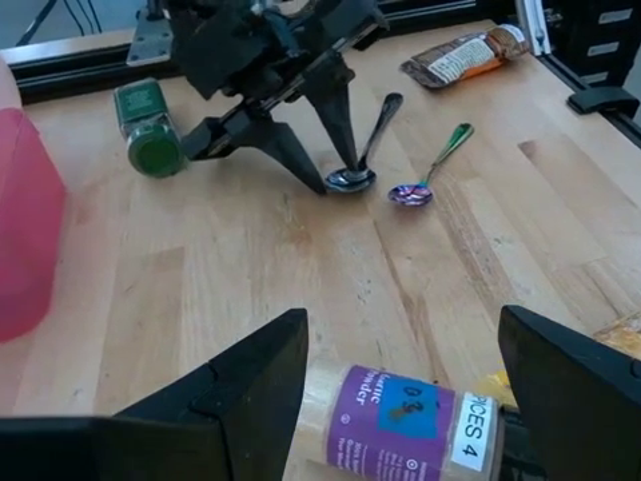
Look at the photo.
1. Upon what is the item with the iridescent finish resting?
A light wooden tabletop.
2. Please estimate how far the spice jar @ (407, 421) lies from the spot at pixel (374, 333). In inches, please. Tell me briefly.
Roughly 3.3 inches in a straight line.
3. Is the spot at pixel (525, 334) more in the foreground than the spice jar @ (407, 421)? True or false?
true
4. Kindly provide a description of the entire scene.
A wooden work surface is viewed from between two dark gripper fingers, with a jar bearing a purple label lying in the foreground. Farther back, another black gripper reaches down to a spoon, beside which lies a multicoloured spoon. A green-lidded jar, a brown and orange packet and a pink container are also visible around the surface.
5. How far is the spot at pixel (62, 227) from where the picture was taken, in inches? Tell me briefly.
14.3 inches.
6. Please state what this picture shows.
The picture shows a black robotic gripper touching a spoon on a wooden table, with a second spoon, jars and a packet nearby.
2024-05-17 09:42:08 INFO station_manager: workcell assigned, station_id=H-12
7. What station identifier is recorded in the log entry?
The recorded station identifier is H-12.
